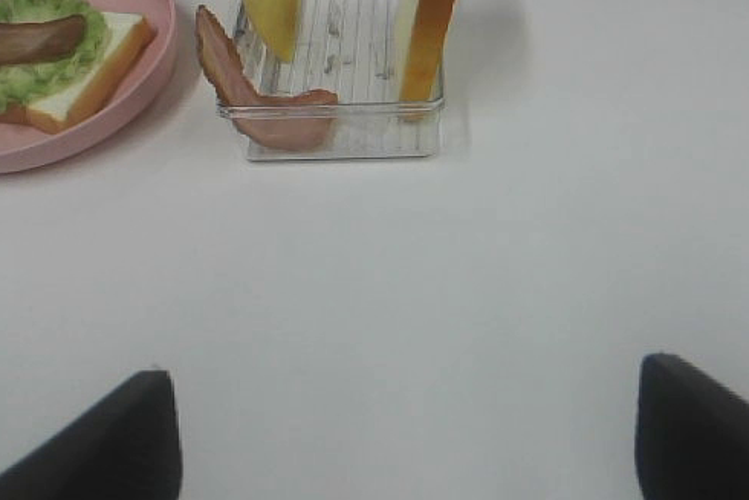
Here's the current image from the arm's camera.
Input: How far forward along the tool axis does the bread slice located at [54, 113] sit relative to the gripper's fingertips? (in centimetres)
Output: 37.4 cm
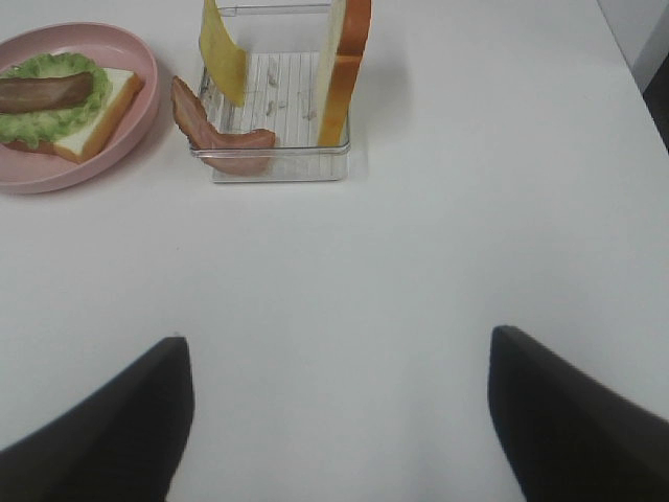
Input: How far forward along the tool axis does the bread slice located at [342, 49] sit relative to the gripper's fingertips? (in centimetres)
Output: 31.3 cm
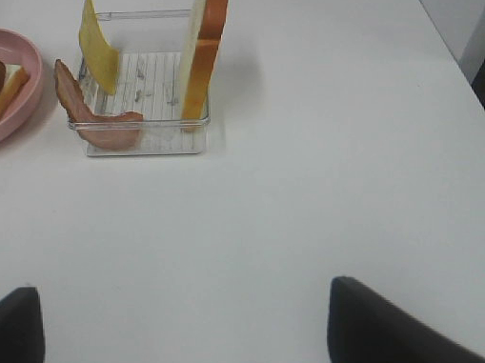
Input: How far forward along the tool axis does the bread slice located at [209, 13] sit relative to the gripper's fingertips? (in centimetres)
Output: 33.3 cm
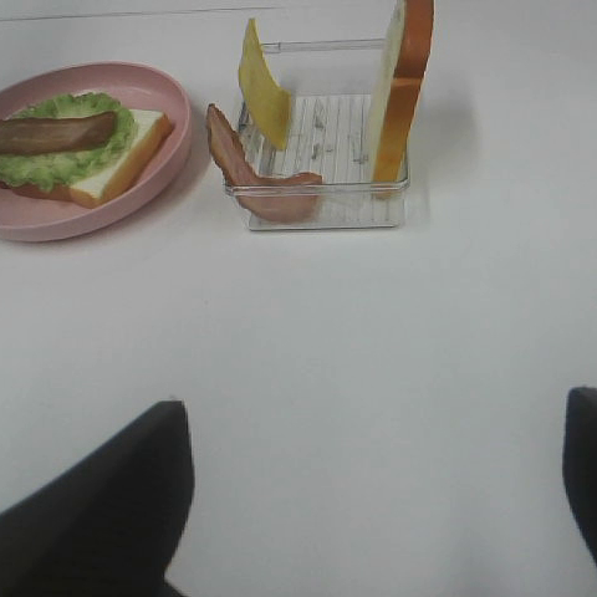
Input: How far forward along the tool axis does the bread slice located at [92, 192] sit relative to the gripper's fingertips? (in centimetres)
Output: 37.3 cm
